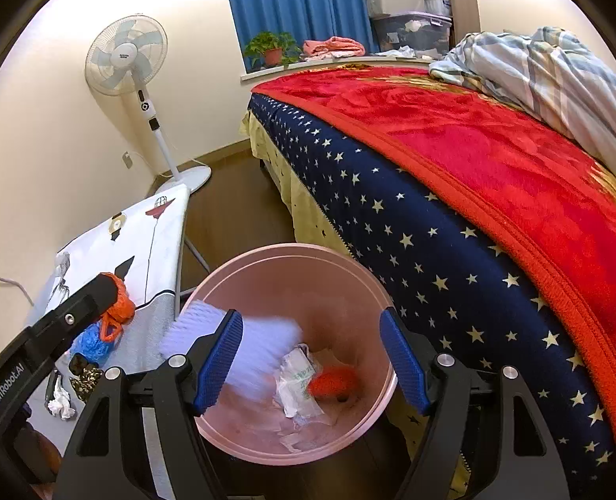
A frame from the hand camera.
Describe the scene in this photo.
The view is of a bedroom, with a bed on the right under a bright red blanket and a dark, star-patterned cover. Between the black gripper's jaws is a round basin with a few items in it, and a small table with some bundled items stands on the left. A fan, a curtain and a potted plant can be seen towards the back.
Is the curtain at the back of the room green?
No, it's blue.
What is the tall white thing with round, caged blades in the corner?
A pedestal fan.
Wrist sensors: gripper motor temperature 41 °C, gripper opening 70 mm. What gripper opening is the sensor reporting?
The gripper opening is reported as 70 mm.
Tell me: pixel <448, 202> or the pink round bin at pixel <287, 251>, which is nearer the camera? Use a full sentence.
Measured from the camera, the closer of pixel <448, 202> and the pink round bin at pixel <287, 251> is pixel <448, 202>.
